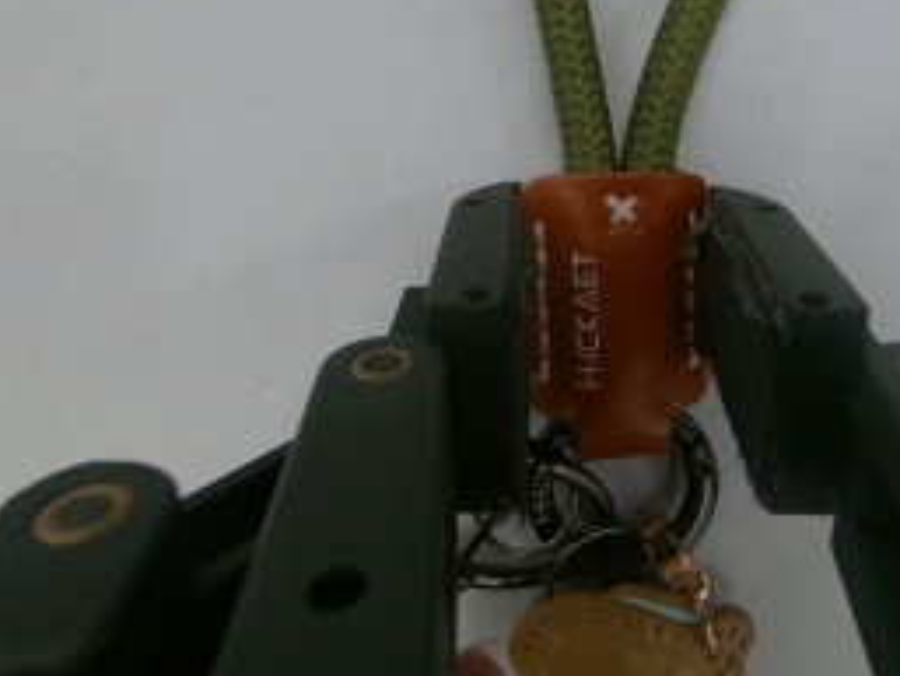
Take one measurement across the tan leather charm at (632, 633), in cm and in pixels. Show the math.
True size: about 3.0 cm
Endpoints: (513, 633), (754, 633)
Apparent size = 754 - 513 = 241 px
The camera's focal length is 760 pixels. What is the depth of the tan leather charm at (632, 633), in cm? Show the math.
Distance from the camera = focal length * true size / apparent size = 760 * 3.0 / 241 = 9.5 cm
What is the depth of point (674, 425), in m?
0.10
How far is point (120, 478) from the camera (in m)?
0.06
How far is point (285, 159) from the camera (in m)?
0.11
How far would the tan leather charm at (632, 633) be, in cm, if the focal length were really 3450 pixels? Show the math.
Distance from the camera = focal length * true size / apparent size = 3450 * 3.0 / 241 = 42.9 cm
